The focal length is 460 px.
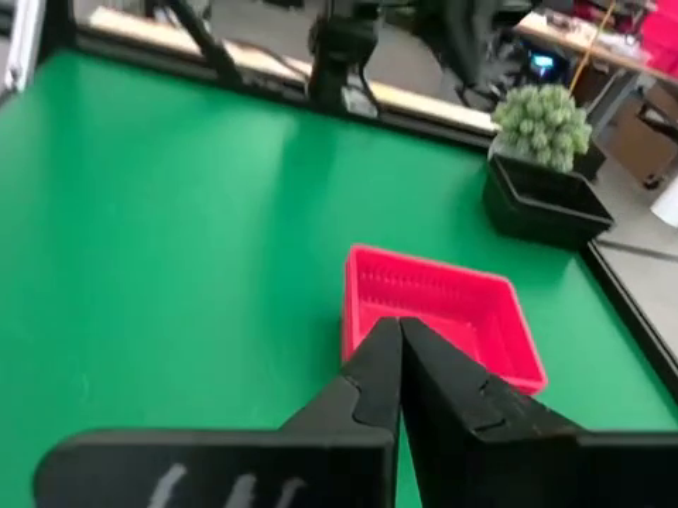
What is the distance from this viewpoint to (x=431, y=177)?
64.9cm

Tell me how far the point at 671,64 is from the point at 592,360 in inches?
104.99

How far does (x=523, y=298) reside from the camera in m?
0.51

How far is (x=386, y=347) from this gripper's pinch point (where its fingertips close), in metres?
0.02

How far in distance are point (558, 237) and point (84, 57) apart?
0.66m

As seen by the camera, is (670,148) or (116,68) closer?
(116,68)

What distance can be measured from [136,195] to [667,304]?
249.0 centimetres

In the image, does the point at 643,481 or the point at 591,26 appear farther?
the point at 591,26

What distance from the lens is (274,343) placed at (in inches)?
14.68

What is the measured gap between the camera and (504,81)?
10.778 ft

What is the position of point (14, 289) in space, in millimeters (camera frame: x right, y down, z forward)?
(-236, 26, 338)

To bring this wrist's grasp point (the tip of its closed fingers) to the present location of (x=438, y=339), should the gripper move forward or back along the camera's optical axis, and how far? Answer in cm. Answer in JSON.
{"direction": "back", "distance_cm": 1.9}

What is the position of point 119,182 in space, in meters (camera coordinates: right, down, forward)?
(-0.214, -0.070, 0.452)

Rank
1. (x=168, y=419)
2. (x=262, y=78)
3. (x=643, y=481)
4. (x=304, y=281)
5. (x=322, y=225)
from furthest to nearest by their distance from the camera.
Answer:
1. (x=262, y=78)
2. (x=322, y=225)
3. (x=304, y=281)
4. (x=168, y=419)
5. (x=643, y=481)

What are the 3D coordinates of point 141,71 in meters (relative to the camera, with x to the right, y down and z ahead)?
(-0.262, -0.244, 0.617)

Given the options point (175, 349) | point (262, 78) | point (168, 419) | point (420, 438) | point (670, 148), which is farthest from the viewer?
point (670, 148)

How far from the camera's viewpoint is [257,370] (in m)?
0.35

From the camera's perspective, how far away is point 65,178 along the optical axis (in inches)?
17.06

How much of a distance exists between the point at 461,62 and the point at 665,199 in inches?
122.55

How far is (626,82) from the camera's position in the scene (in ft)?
8.79

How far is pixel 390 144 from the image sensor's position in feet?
2.24

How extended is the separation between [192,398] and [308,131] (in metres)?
0.42

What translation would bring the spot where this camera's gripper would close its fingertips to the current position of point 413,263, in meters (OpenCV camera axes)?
(0.050, -0.011, 0.283)

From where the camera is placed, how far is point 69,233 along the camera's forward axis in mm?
389

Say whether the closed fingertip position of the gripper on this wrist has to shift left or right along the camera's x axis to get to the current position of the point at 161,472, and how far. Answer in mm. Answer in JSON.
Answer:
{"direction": "left", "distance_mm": 28}

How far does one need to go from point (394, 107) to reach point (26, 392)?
62.5 cm

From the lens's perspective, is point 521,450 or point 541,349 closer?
point 521,450
